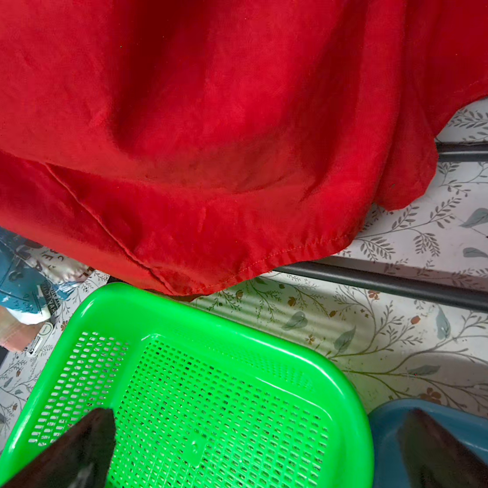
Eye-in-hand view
Prompt: how much do we shift the wrist sideways to center the fingers on the green perforated plastic tray seen at x=245, y=444
(in centimetres) A rough figure will do.
Response: left by 2

Prompt: By how much should the gripper move forward to bring its tips level with the green perforated plastic tray seen at x=245, y=444, in centimetres? A rough figure will do.
Response: 14

Prompt: Robot, how far up or down in your own frame do you need to shift to line up with the green perforated plastic tray seen at x=245, y=444, in centimetres? A rough figure will do.
Response: down by 23

